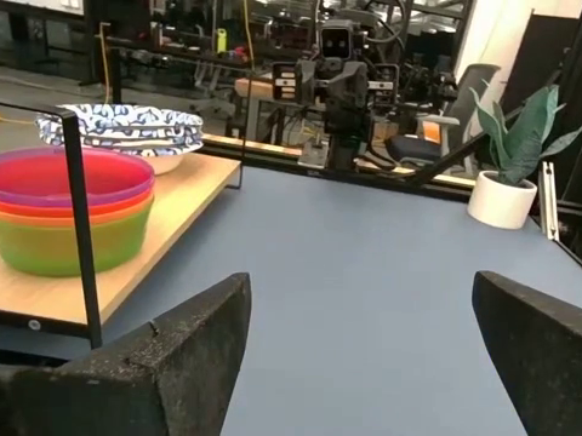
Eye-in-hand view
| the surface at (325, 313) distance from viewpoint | 38.4cm |
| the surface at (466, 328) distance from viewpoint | 38.9cm |
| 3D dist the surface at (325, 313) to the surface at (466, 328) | 14.9cm |
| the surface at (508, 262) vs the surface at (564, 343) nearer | the surface at (564, 343) |
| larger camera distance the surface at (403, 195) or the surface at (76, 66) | the surface at (76, 66) |
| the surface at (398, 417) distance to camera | 28.0cm |
